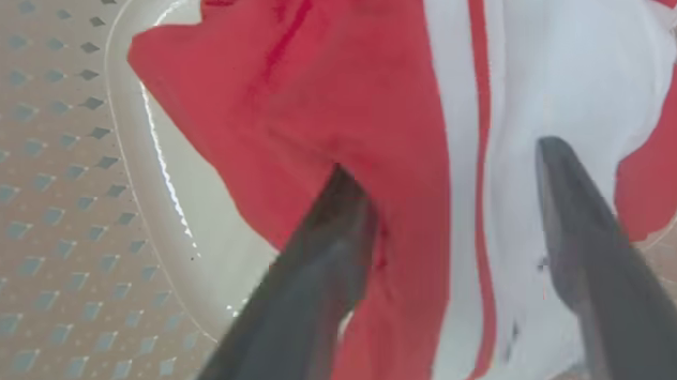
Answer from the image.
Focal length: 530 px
Measured from the camera, the point at (223,259) is 267 mm away.
The camera sees the point at (95,35) at a depth of 219 mm.
The camera sees the point at (62,106) at a depth of 209 mm.
